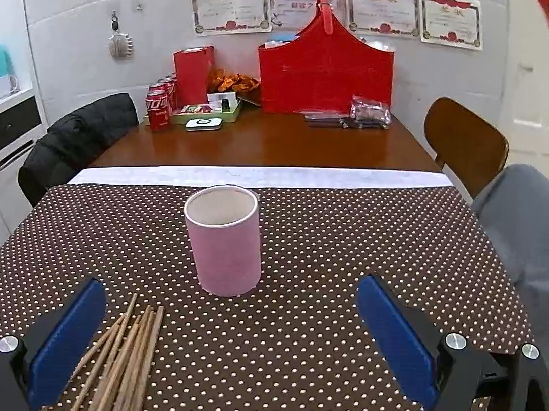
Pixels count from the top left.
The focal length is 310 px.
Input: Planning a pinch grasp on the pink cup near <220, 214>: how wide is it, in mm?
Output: 77 millimeters.
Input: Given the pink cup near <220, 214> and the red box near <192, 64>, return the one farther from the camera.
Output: The red box.
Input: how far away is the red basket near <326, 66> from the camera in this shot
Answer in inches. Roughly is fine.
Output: 32 inches.
